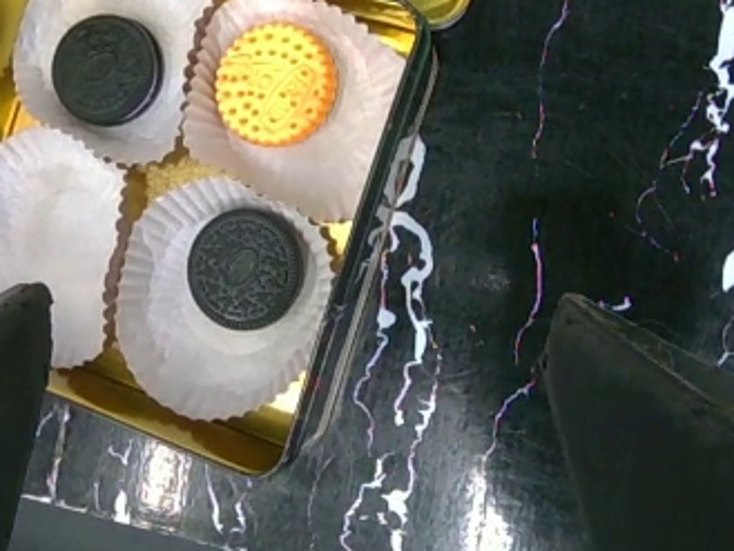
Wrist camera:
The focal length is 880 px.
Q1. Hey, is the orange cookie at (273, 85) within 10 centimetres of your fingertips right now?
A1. No.

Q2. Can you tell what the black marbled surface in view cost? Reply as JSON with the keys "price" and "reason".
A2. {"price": null, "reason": "The photo doesn't show what the surface cost, so I can't tell."}

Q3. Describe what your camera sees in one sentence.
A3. A gold-coloured tin holding dark round cookies and an orange one in white paper cups sits on a black marbled surface, with dark gripper fingers at the edges of the view.

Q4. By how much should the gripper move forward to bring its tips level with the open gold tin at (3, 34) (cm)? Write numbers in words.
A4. Twenty centimetres.

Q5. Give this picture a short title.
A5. Cookies in a Gold Tin

